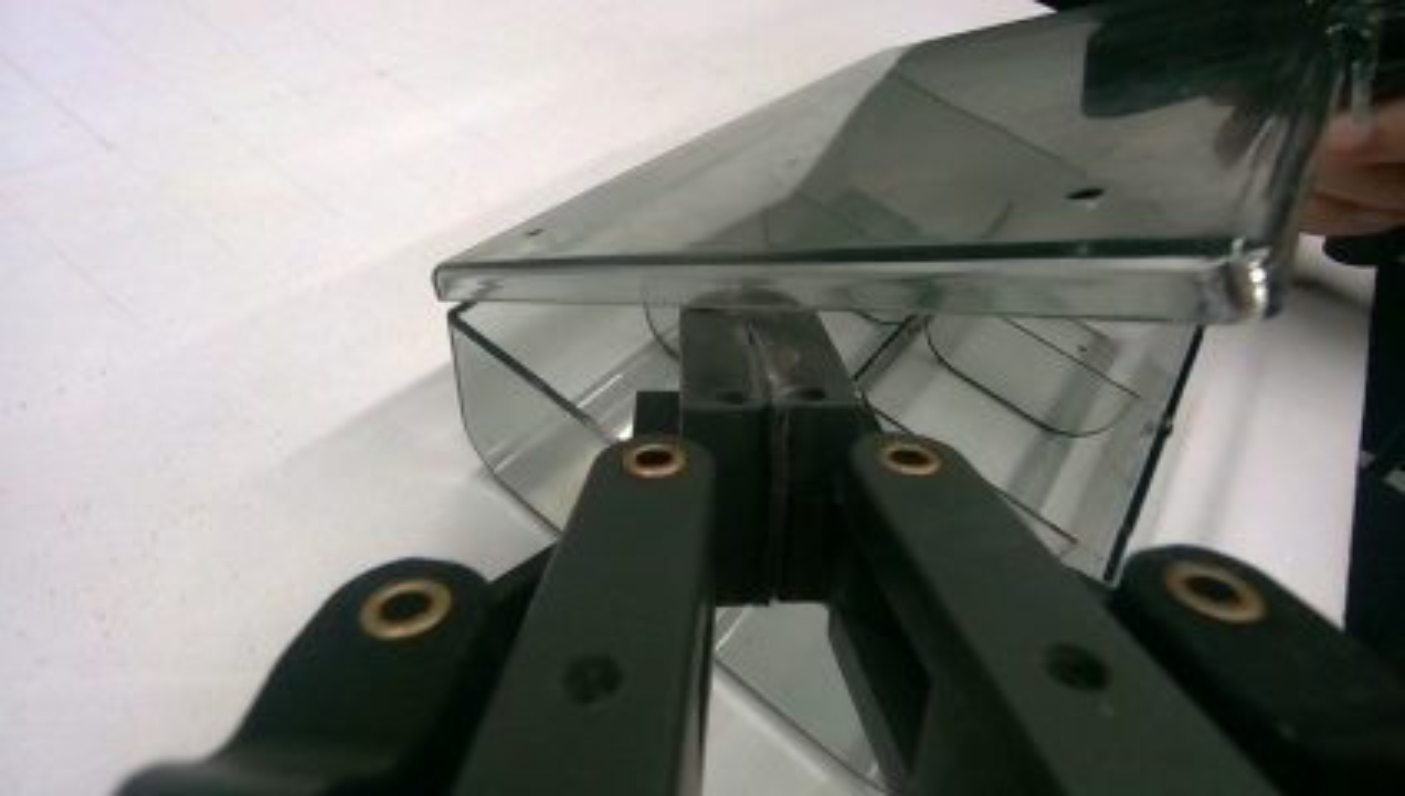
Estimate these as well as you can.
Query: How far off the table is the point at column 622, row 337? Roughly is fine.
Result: Around 0 mm
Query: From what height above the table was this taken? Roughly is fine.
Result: Around 142 mm
